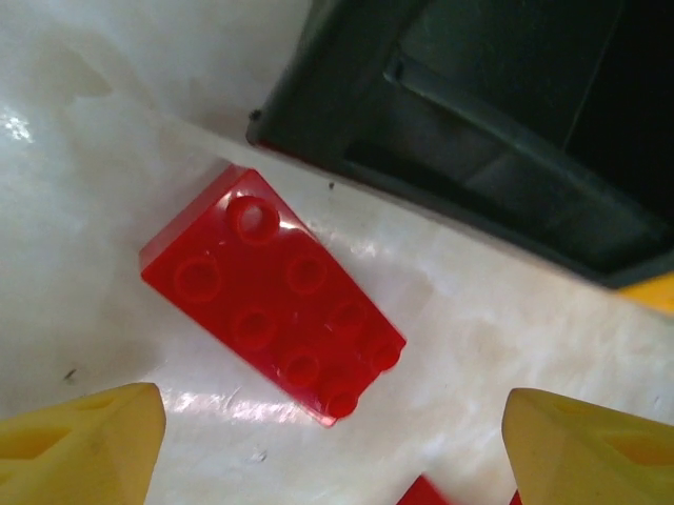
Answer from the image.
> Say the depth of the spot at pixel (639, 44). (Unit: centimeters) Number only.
13.1
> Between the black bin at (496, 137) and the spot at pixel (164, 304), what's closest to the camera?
black bin at (496, 137)
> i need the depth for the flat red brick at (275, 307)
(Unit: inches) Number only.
3.7
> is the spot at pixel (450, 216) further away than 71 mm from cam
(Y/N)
Y
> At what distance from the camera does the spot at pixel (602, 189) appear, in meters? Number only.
0.092
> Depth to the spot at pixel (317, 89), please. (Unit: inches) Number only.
2.5
